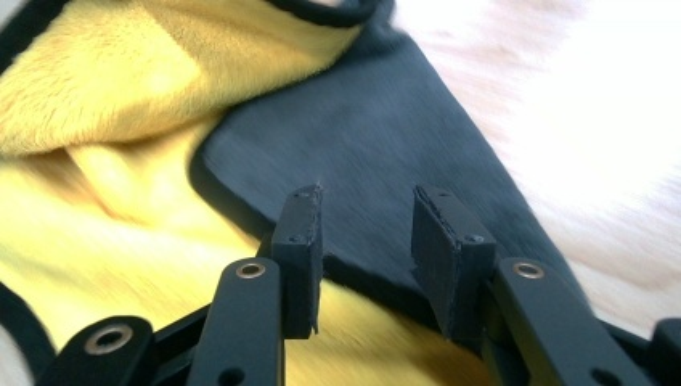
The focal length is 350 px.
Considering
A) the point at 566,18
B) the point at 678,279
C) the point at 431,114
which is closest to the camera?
the point at 678,279

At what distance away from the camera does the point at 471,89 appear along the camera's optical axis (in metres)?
0.182

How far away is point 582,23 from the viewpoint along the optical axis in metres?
0.210

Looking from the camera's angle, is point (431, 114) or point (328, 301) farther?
point (431, 114)

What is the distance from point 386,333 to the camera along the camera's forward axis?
9.4 cm

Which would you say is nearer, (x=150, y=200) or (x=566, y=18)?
(x=150, y=200)

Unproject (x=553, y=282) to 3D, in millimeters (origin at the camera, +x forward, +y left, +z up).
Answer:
(65, -40, -17)

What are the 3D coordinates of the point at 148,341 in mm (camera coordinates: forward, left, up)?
(54, 30, -23)

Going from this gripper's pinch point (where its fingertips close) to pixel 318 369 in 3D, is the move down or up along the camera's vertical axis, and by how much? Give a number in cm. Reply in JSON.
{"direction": "down", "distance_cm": 4.0}

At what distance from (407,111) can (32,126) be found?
0.541ft

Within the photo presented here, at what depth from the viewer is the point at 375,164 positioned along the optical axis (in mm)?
141

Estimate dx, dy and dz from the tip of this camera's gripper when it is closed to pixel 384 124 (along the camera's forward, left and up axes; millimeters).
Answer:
(48, -12, 38)

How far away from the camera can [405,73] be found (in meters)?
0.181

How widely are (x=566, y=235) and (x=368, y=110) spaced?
0.098m

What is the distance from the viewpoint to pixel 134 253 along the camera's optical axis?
0.395ft

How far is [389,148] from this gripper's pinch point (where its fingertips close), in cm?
4.4

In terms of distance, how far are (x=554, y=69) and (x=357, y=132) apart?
0.388 ft

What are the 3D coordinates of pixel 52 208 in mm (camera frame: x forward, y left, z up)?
(144, 120, -7)

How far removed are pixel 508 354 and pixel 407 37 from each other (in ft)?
0.592

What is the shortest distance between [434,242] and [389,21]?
0.182 metres

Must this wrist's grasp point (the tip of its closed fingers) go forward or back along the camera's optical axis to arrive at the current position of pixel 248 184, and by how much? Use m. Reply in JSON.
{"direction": "forward", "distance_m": 0.031}

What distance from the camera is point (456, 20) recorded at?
221 millimetres

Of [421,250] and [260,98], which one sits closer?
[421,250]

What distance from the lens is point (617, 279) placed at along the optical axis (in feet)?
0.395

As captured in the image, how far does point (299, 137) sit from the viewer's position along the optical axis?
16.2cm

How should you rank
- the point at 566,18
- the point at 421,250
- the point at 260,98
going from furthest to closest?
the point at 566,18 → the point at 260,98 → the point at 421,250

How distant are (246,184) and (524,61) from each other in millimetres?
164
